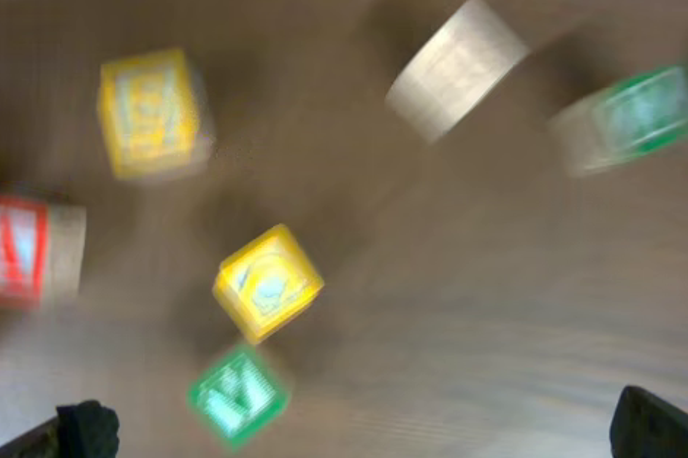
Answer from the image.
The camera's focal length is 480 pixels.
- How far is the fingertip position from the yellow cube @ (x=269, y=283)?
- 4 in.
